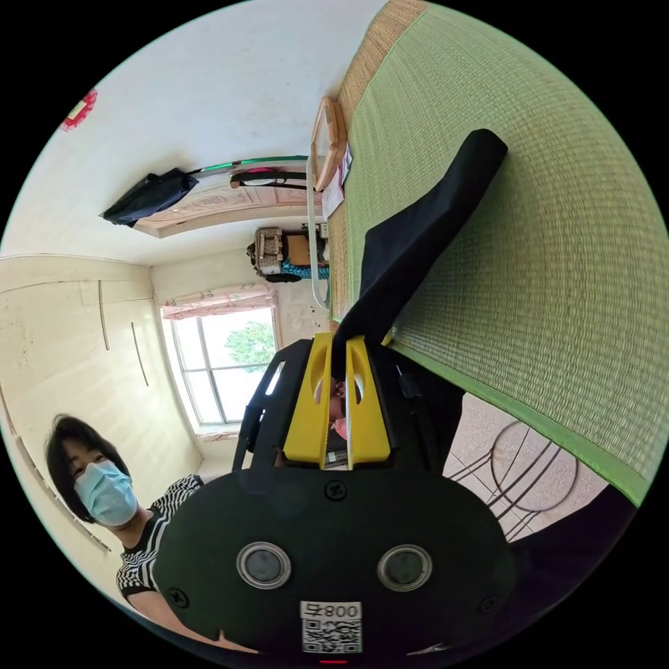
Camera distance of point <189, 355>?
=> 285.0 cm
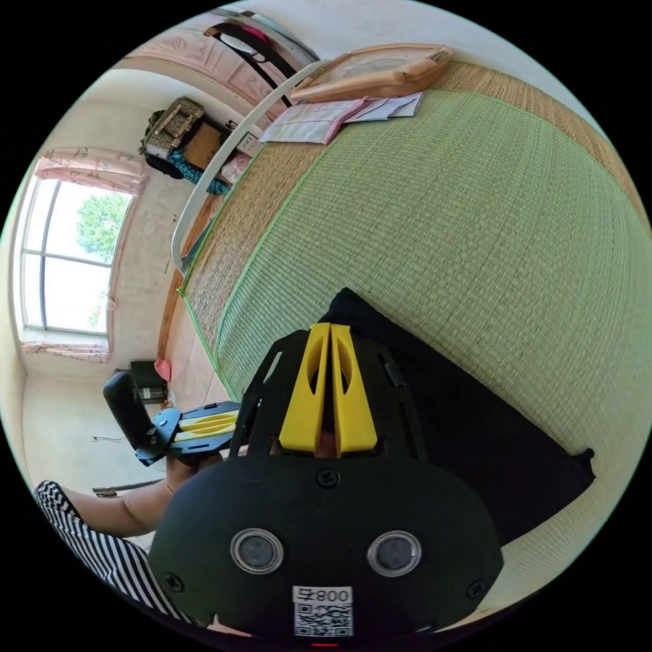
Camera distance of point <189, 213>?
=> 35.4 cm
